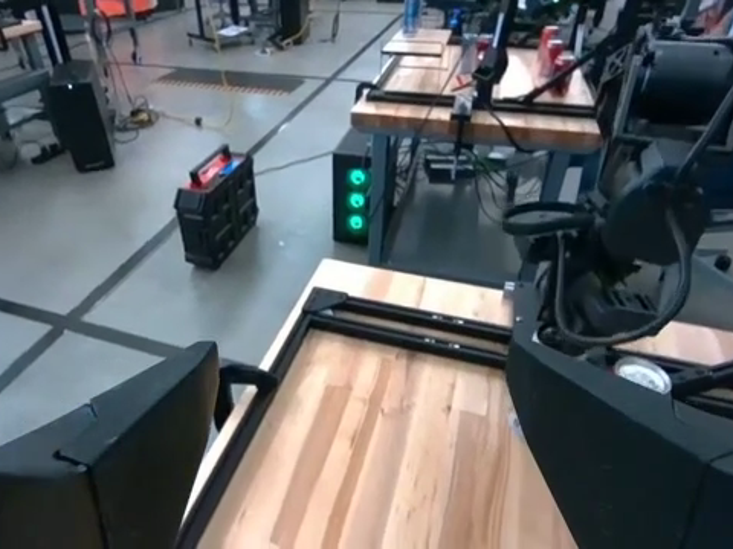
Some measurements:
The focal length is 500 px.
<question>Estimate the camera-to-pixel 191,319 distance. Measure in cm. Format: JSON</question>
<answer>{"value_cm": 202.1}</answer>
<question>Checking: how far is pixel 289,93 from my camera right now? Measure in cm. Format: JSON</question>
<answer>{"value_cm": 441.7}</answer>
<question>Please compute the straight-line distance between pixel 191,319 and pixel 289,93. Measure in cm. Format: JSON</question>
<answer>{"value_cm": 300.8}</answer>
